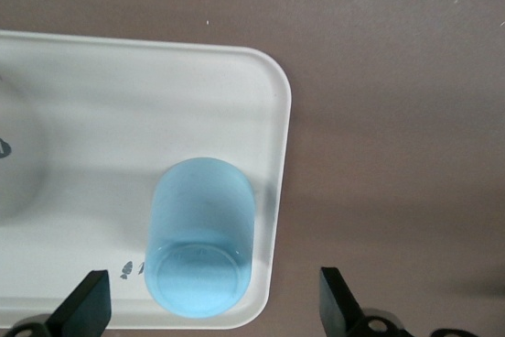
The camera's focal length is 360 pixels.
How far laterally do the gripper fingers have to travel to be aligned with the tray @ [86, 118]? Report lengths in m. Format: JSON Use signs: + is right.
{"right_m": -0.092}
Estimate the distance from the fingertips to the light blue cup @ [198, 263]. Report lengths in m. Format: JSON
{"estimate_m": 0.012}
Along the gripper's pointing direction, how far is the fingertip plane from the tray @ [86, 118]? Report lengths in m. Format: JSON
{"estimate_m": 0.079}
